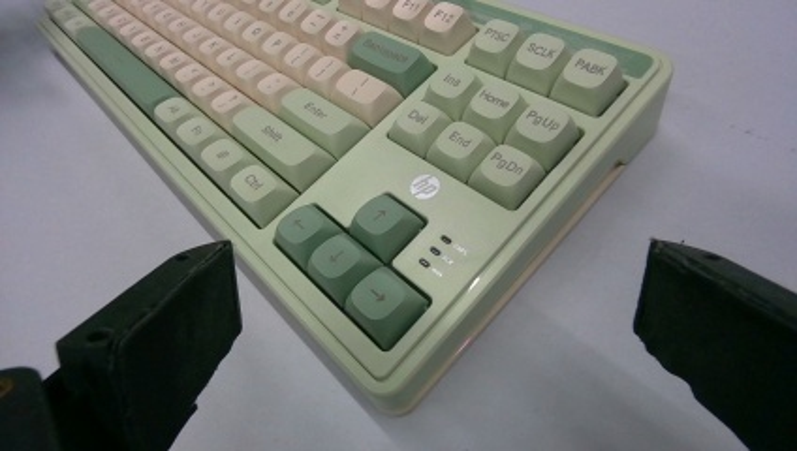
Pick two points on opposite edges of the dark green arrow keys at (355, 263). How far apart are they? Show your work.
Physical size ≈ 3.6 cm
Edges: (326, 294), (408, 211)
Size in pixels = √((408 − 326)² + (294 − 211)²) = 117 px
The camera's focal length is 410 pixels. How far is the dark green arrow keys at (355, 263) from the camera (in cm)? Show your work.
Distance from the camera = focal length × physical size ÷ size in pixels = 410 × 3.6 ÷ 117 = 12.6 cm
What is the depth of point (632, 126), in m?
0.138
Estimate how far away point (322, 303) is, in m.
0.121
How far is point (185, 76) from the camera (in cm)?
19.4
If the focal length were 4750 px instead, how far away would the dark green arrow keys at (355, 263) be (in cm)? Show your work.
Distance from the camera = focal length × physical size ÷ size in pixels = 4750 × 3.6 ÷ 117 = 146.2 cm
